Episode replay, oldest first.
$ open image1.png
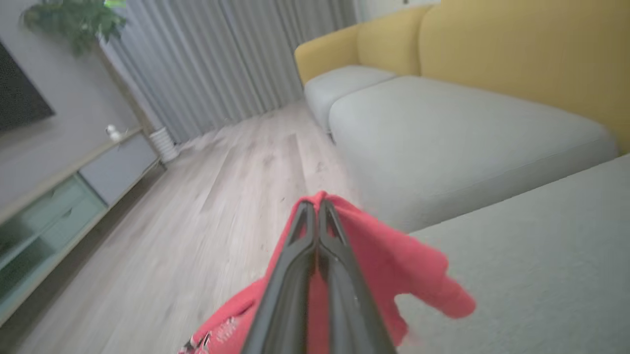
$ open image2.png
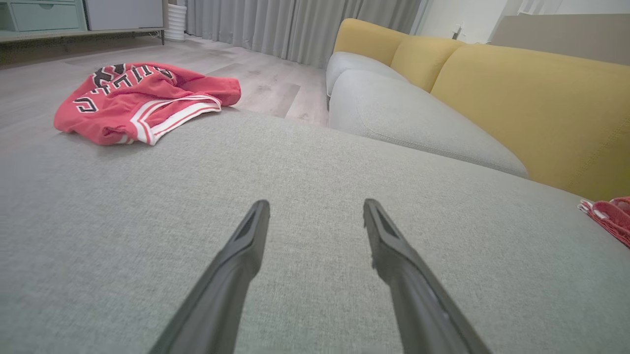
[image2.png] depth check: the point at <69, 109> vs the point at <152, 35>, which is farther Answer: the point at <152, 35>
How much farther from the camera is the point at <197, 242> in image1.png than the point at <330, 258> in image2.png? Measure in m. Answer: 1.11 metres
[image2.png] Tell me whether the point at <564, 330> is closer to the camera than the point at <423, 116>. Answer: yes
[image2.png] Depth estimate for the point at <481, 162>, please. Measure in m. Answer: approx. 0.66 metres
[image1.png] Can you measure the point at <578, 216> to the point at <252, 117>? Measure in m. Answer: approx. 3.56 metres
